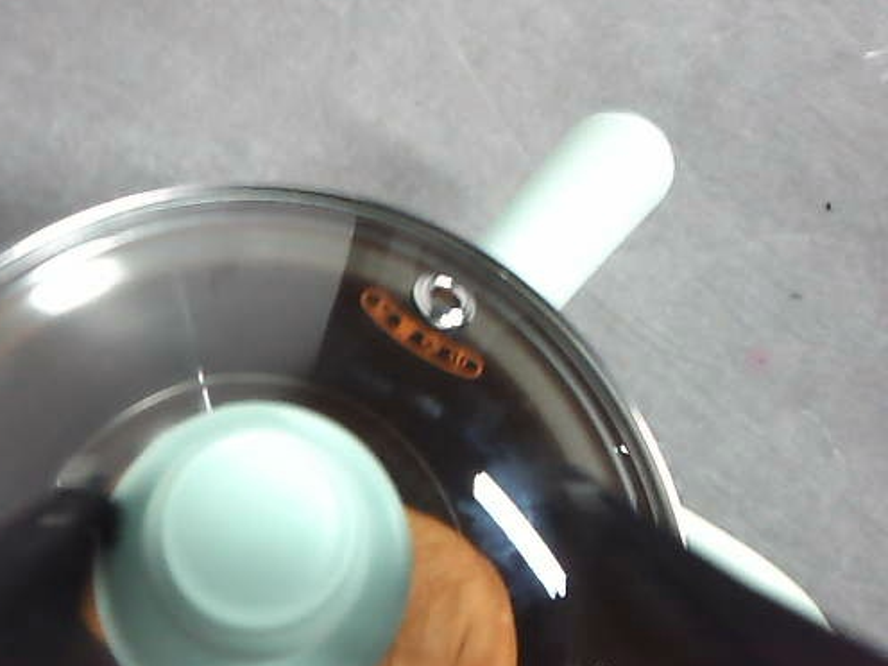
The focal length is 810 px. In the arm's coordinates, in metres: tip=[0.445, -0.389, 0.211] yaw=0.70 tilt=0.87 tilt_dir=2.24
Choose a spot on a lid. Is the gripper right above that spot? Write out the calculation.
Lid: pixel (158, 308)
Where the gripper would land: (335, 495)
Offset right in the image ≈ -0.038 m
Offset up in the image ≈ 0.054 m
Image right, in the arm's axes = (cos(yaw), sin(yaw)) = (cos(0.70), sin(0.70)) = (0.765, 0.644)
Image up, in the arm's axes = (-sin(yaw), cos(yaw)) = (-0.644, 0.765)
Move = offset right × image right + offset up × image up = -0.038 × (0.765, 0.644) + 0.054 × (-0.644, 0.765) = (-0.064, 0.017) m
New position = tip + move = (0.445, -0.389) + (-0.064, 0.017) = (0.381, -0.372) m
Distance to move = √((-0.064)² + 0.017²) = 0.066 m
Lined up (within 0.02 m)? 0.066 ≥ 0.02, so no
